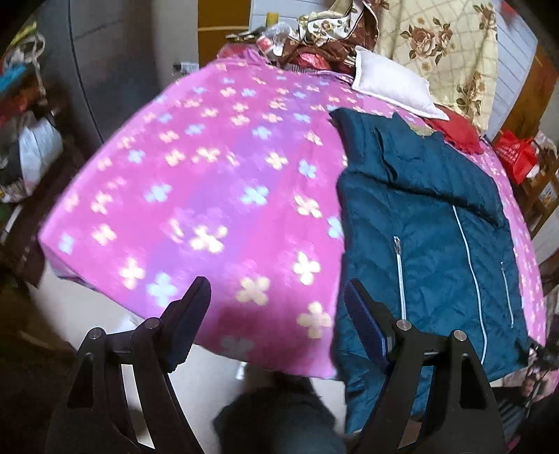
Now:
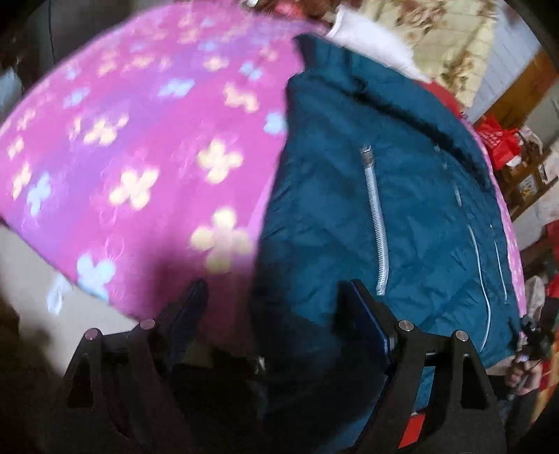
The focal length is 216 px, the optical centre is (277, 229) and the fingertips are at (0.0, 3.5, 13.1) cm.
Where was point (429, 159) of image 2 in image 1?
[444, 227]
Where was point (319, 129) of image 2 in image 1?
[364, 228]
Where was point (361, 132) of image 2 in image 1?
[393, 222]
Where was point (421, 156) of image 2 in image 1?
[438, 227]
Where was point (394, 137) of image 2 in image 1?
[417, 217]
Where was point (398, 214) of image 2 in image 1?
[415, 288]
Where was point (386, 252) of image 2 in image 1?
[405, 316]
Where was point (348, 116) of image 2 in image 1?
[384, 209]
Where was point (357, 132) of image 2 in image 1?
[390, 223]
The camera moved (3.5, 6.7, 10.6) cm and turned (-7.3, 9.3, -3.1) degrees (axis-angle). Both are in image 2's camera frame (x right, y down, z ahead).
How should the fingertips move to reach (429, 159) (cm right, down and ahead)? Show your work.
In image 1: (444, 227)
Lens distortion: too large to triangulate
Estimated depth: about 22.8 cm
Right of the camera: about 20.7 cm
Down from the camera: about -9.5 cm
Offset = (right, down, depth) - fingertips = (20.7, -9.5, 22.8) - (0.0, 3.5, 13.1) = (20.7, -13.0, 9.7) cm
Between the fingers? no
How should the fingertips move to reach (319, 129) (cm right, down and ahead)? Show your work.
In image 1: (364, 228)
Lens distortion: too large to triangulate
Estimated depth: about 17.6 cm
Right of the camera: about 3.8 cm
Down from the camera: about -8.9 cm
Offset = (right, down, depth) - fingertips = (3.8, -8.9, 17.6) - (0.0, 3.5, 13.1) = (3.8, -12.4, 4.5) cm
Between the fingers? no
